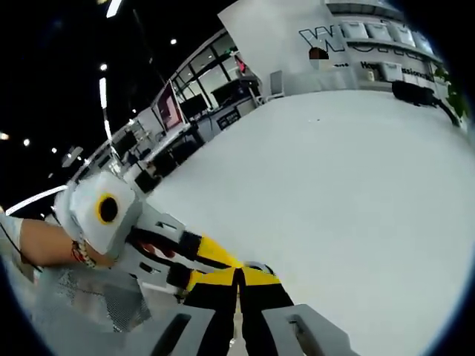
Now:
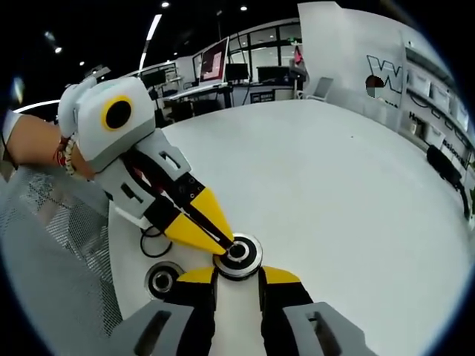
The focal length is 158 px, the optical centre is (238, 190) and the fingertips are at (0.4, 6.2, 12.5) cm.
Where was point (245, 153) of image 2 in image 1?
[229, 186]
